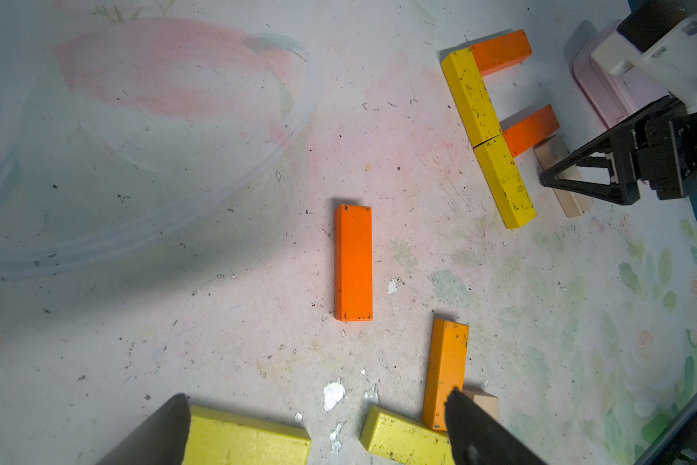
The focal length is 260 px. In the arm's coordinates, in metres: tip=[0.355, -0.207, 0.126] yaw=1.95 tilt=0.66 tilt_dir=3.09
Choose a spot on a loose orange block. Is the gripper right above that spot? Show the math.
Loose orange block: pixel (354, 261)
Spot straight below the gripper: (273, 333)
Offset right in the image ≈ 0.063 m
Offset up in the image ≈ 0.052 m
Image right, in the arm's axes = (cos(yaw), sin(yaw)) = (cos(1.95), sin(1.95)) = (-0.370, 0.929)
Image up, in the arm's axes = (-sin(yaw), cos(yaw)) = (-0.929, -0.370)
Move = offset right × image right + offset up × image up = 0.063 × (-0.370, 0.929) + 0.052 × (-0.929, -0.370) = (-0.072, 0.039) m
New position = tip + move = (0.355, -0.207) + (-0.072, 0.039) = (0.283, -0.168) m
Length of the move = √((-0.072)² + 0.039²) = 0.082 m
Lined up (within 0.02 m)? 0.082 ≥ 0.02, so no
